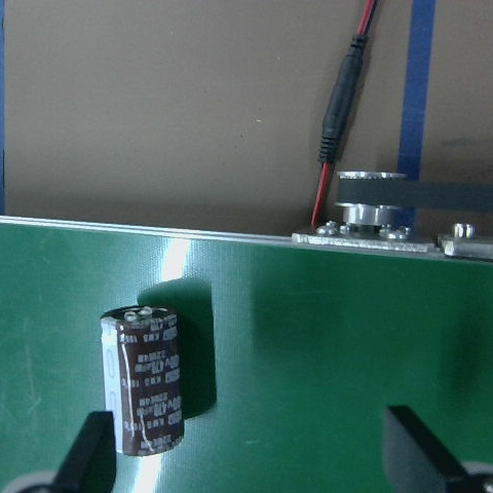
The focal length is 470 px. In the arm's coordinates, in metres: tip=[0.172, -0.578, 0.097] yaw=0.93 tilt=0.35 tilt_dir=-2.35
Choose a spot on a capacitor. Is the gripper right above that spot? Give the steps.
Capacitor: pixel (139, 334)
Where the gripper would land: (267, 391)
Offset right in the picture ~ -0.041 m
Offset up in the picture ~ 0.027 m
Picture right, in the arm's axes = (cos(yaw), sin(yaw)) = (cos(0.93), sin(0.93)) = (0.598, 0.802)
Picture up, in the arm's axes = (-sin(yaw), cos(yaw)) = (-0.802, 0.598)
Move = offset right * picture right + offset up * picture up = -0.041 * (0.598, 0.802) + 0.027 * (-0.802, 0.598) = (-0.046, -0.017) m
New position = tip + move = (0.172, -0.578) + (-0.046, -0.017) = (0.126, -0.595) m
Length of the move = sqrt((-0.046)**2 + (-0.017)**2) = 0.049 m
Lined up (within 0.02 m)? 0.049 >= 0.02, so no
